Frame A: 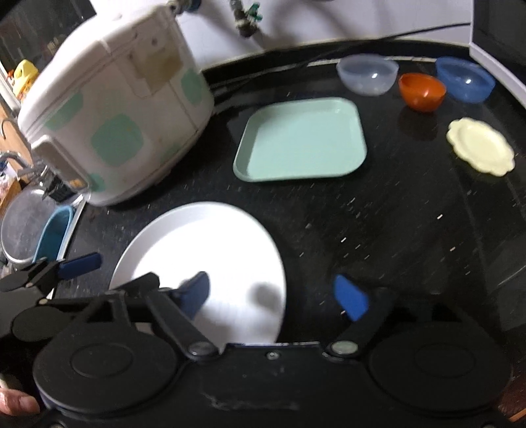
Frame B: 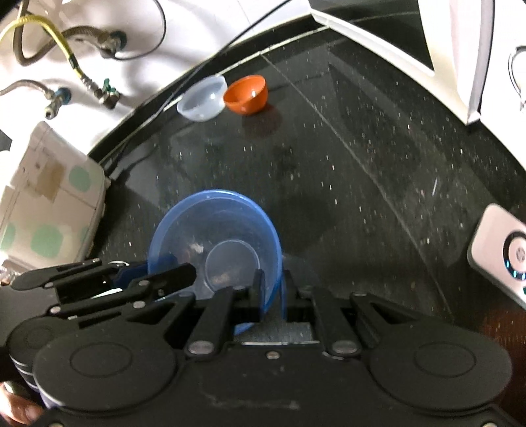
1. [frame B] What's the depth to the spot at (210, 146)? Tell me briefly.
Its depth is about 0.332 m.
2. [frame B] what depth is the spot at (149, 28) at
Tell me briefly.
It's 0.317 m away.
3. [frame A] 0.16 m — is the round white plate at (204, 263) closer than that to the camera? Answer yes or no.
no
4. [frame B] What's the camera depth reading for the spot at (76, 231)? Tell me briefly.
0.296 m or so.
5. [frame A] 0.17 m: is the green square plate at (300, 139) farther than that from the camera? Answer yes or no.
yes
